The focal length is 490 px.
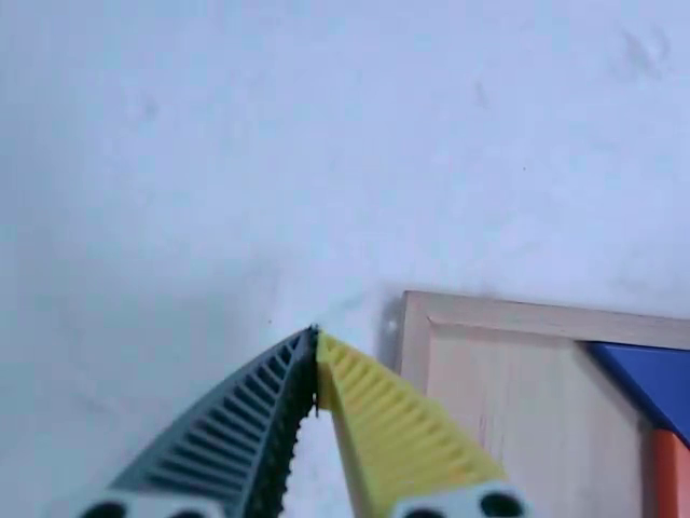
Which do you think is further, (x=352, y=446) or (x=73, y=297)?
(x=73, y=297)

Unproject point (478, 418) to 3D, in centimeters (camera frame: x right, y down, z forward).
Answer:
(4.3, 5.1, 15.7)

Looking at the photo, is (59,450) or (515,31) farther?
(515,31)

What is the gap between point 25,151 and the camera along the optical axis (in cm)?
17.1

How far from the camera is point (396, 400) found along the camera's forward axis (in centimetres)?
9.8

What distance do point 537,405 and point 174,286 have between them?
126 mm

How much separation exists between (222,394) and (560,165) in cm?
14.4

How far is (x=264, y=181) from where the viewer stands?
0.567ft

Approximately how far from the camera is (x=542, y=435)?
6.17 inches

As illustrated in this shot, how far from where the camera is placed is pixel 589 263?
0.171 metres

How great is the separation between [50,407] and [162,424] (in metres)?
0.036

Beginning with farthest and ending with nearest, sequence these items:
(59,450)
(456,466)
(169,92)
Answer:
(169,92)
(59,450)
(456,466)

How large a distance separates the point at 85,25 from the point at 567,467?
0.229 m

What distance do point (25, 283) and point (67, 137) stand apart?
5.3 cm

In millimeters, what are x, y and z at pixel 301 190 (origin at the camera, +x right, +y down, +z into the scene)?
(-15, -25, 173)

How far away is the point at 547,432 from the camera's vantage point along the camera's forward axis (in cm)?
15.7

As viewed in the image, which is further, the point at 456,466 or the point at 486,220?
the point at 486,220

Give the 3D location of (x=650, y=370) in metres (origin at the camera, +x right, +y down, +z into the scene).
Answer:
(0.097, 0.035, 0.155)

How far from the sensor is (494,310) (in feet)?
0.523

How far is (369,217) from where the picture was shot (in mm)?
172

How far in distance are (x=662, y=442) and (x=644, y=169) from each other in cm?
9.5

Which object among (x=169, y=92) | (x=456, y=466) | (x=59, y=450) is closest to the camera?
(x=456, y=466)

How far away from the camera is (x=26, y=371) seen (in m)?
0.156
